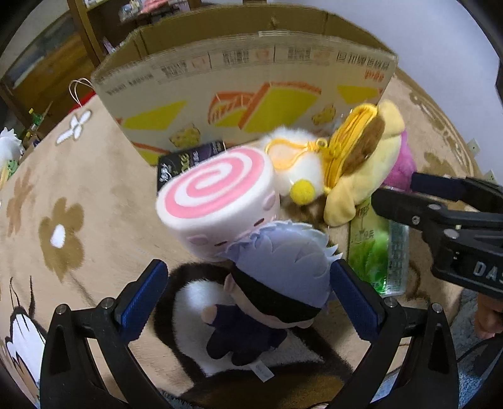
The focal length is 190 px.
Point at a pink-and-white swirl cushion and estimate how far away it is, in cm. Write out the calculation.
Position in the image: (217, 201)
Endpoints: (176, 236), (271, 162)
Span in the image = sqrt((271 - 176)**2 + (236 - 162)**2) = 120 px
True span ~ 7.1 cm
Distance from the camera = focal length * true span / span in the image = 190 * 7.1 / 120 = 11.2 cm
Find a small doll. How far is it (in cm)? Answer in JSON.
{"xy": [267, 293], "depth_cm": 10.1}
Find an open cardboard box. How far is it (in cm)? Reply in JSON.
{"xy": [251, 94], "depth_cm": 12.5}
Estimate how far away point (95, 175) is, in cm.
18.1
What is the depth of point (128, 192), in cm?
16.9
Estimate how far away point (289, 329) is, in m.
0.13
